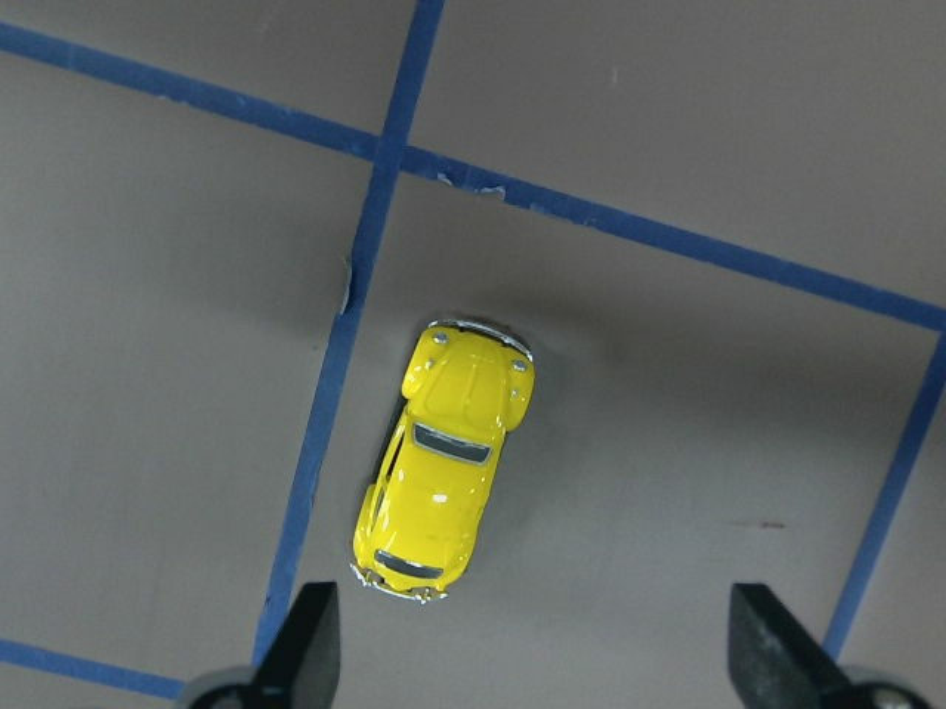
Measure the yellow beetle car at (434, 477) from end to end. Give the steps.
True size ≈ 11.2 cm
Opposite edges: (393, 594), (490, 324)
Size in pixels = √((490 - 393)² + (594 - 324)²) = 287 px
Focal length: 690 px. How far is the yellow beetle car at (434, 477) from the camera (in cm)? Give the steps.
Distance from the camera = focal length × true size / size in pixels = 690 × 11.2 / 287 = 26.9 cm
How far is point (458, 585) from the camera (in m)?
0.292
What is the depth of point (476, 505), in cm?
24.8
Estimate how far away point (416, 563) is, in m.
0.248
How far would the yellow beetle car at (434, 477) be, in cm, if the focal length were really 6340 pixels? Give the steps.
Distance from the camera = focal length × true size / size in pixels = 6340 × 11.2 / 287 = 247.4 cm
